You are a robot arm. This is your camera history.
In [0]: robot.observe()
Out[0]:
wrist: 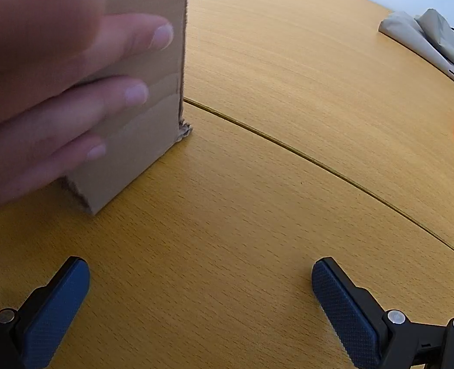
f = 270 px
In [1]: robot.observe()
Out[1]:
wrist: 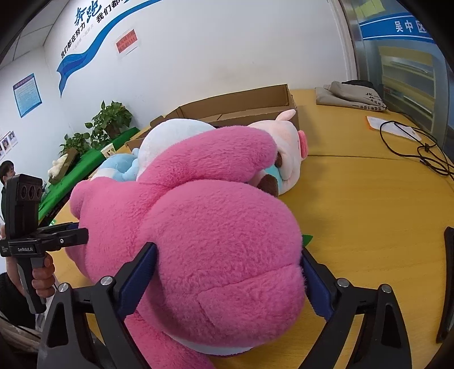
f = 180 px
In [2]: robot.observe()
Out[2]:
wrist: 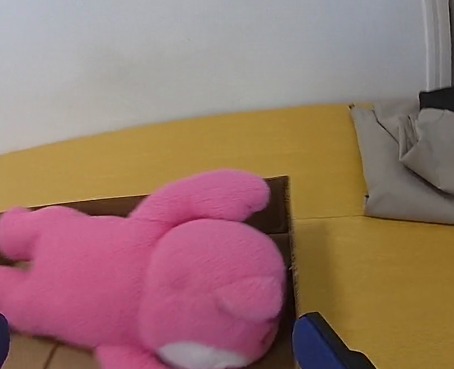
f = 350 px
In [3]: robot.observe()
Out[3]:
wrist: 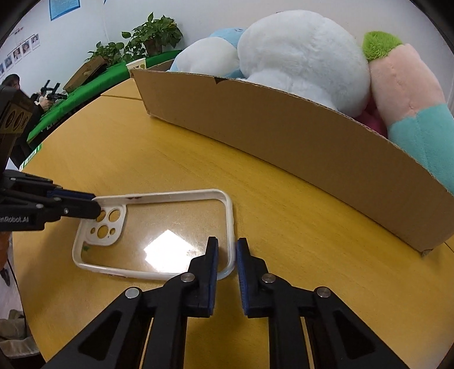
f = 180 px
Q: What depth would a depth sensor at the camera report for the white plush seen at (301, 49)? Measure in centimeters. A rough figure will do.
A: 13 cm
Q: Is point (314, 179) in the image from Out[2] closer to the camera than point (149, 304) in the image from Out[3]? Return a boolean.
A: False
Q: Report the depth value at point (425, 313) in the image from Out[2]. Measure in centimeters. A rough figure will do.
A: 31 cm
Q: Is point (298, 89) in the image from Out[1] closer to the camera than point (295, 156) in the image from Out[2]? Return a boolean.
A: False
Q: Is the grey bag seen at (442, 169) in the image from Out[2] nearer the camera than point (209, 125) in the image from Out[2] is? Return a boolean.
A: True
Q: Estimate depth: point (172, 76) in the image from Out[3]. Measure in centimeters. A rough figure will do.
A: 15 cm
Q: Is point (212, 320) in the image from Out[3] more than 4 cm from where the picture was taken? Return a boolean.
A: True
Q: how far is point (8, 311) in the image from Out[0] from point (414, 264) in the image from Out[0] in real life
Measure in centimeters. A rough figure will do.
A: 19 cm
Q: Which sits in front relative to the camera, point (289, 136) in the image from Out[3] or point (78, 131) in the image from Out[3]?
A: Point (289, 136) in the image from Out[3]
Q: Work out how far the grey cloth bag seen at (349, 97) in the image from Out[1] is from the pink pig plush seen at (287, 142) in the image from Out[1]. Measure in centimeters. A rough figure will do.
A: 55 cm
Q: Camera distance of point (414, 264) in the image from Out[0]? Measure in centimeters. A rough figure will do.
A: 12 cm
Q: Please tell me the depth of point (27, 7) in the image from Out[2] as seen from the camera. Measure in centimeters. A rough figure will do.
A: 67 cm
